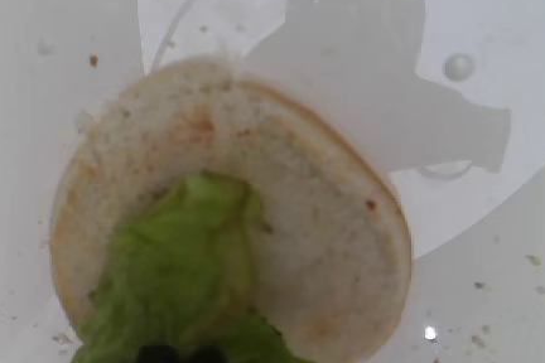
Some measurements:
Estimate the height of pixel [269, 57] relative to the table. about 0.0cm
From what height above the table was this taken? about 14.2cm
